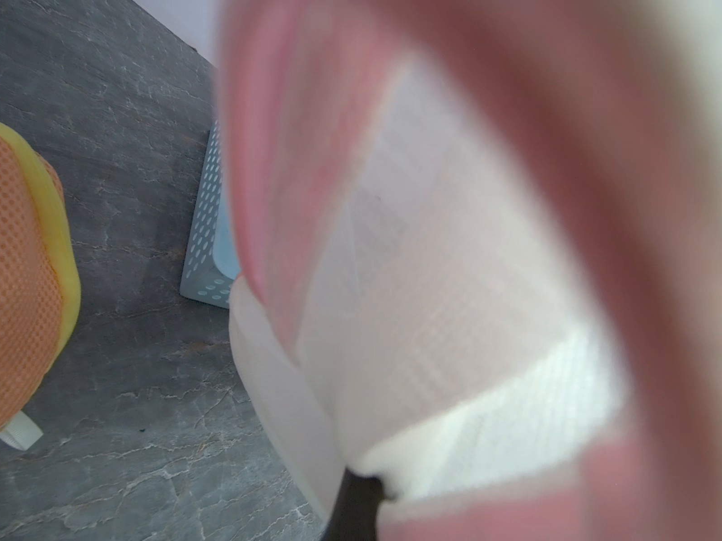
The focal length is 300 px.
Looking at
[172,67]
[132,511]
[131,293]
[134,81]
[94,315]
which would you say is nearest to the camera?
[132,511]

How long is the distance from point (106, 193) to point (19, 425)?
20.5 centimetres

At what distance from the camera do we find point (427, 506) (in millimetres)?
61

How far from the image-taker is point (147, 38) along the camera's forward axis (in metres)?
0.437

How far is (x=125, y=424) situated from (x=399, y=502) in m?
0.282

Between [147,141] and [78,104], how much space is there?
2.37 inches

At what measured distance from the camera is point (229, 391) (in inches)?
12.91

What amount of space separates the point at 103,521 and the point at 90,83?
390 millimetres

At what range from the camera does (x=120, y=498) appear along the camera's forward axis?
0.237m

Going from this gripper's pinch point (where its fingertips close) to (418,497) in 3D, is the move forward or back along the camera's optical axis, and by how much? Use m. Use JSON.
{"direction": "back", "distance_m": 0.032}

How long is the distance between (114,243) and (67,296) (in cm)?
12.3

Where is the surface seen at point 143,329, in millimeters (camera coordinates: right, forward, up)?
(-197, 291, -50)

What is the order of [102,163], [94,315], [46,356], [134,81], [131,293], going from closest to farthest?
[46,356] → [94,315] → [131,293] → [102,163] → [134,81]

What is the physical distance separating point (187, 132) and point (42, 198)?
0.282 m

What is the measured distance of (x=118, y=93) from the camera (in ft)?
1.208

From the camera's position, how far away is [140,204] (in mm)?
336

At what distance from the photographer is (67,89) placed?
1.072ft

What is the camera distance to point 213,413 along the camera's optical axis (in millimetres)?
309

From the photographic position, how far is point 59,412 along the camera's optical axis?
232mm

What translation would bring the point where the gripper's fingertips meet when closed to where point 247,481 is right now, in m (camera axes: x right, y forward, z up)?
(-0.115, 0.211, -0.143)

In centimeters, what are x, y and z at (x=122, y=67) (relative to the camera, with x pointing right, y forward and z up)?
(-28.9, 38.8, 23.2)

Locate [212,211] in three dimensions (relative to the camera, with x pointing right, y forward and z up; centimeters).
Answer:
(-15.2, 32.5, 5.7)

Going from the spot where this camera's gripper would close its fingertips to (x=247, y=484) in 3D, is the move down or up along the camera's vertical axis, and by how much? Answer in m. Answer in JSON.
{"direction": "down", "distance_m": 0.145}

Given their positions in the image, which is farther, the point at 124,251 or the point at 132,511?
the point at 124,251

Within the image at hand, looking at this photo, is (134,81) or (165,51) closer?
(134,81)

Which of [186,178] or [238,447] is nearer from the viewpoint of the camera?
[238,447]

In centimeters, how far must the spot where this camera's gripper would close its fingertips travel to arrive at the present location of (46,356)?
20.5
